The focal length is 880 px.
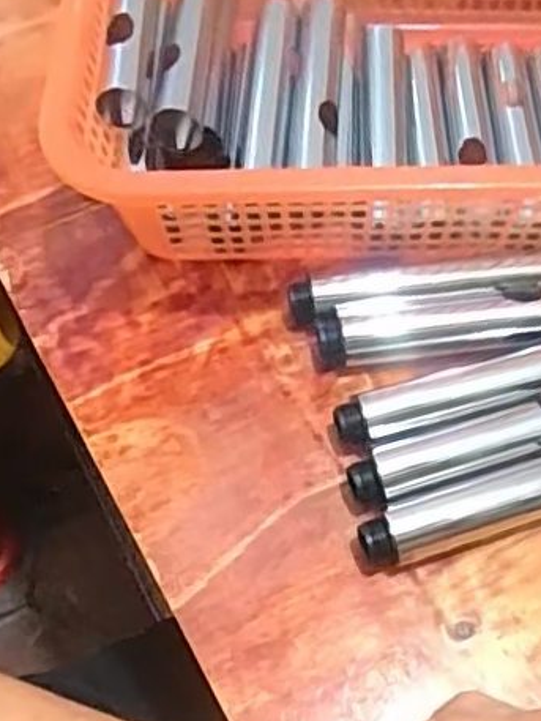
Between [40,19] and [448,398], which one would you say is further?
[40,19]

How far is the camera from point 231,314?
1.556 ft

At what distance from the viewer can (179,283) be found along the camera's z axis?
493 mm

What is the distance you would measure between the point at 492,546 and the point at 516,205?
165 mm

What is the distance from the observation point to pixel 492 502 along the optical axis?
386 mm

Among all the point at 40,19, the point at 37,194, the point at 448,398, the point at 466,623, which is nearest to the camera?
the point at 466,623

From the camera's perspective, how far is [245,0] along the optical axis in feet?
1.88

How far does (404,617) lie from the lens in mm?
379

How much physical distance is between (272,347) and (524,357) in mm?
128

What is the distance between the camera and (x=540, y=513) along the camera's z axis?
1.285ft

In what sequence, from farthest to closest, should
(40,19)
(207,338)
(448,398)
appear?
(40,19) > (207,338) > (448,398)

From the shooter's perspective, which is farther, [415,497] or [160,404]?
[160,404]

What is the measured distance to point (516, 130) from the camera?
511 mm

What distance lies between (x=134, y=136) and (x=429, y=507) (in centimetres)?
25.0

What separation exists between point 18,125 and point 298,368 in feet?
0.77

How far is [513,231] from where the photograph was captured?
1.491ft

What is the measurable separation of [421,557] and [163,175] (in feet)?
0.67

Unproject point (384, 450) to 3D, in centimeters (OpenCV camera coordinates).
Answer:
(5.3, 4.2, 40.3)

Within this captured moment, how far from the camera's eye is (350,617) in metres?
0.38

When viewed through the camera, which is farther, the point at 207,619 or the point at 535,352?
the point at 535,352

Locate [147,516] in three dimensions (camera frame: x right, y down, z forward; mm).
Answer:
(-56, 74, 414)

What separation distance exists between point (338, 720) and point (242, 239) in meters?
0.24

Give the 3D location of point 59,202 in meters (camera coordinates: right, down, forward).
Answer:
(-0.118, -0.087, 0.523)
